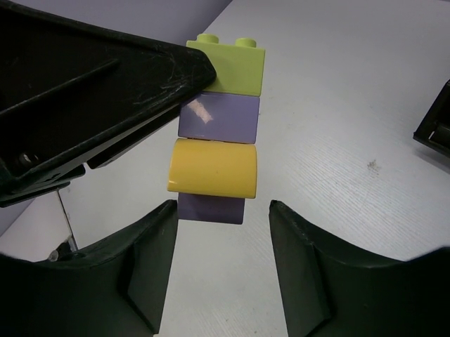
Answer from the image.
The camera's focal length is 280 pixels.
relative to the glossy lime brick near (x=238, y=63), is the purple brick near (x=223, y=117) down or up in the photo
down
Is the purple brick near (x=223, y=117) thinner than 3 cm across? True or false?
True
